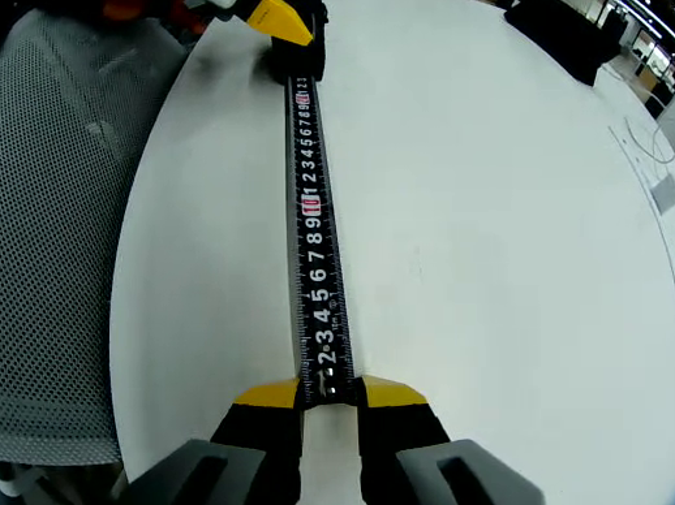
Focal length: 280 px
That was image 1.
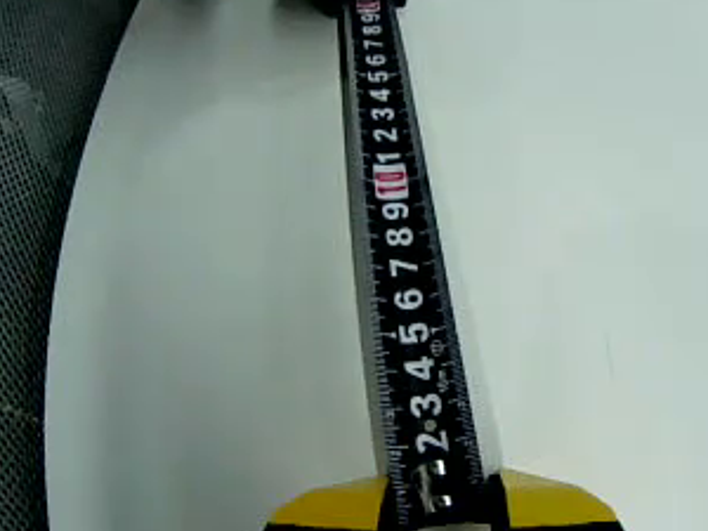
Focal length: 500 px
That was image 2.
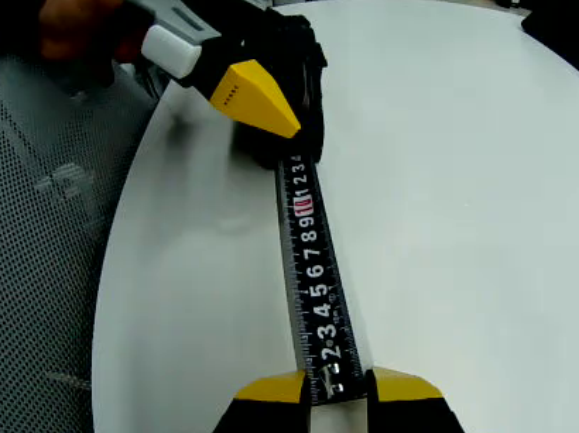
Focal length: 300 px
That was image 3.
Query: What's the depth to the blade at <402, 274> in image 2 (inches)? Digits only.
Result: 5.6
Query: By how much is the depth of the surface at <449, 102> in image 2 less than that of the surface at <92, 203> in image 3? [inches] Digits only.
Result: 1.2
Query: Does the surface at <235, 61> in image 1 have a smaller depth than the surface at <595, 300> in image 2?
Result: no
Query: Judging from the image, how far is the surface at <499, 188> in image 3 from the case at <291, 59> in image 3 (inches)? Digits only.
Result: 6.0
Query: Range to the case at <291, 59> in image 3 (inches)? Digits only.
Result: 6.0
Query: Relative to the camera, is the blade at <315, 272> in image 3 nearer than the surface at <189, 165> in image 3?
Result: yes
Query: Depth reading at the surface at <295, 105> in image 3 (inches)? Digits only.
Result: 6.4
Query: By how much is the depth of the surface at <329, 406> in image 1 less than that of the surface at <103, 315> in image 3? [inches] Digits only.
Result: 1.4
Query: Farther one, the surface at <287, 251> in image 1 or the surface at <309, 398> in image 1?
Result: surface at <287, 251> in image 1
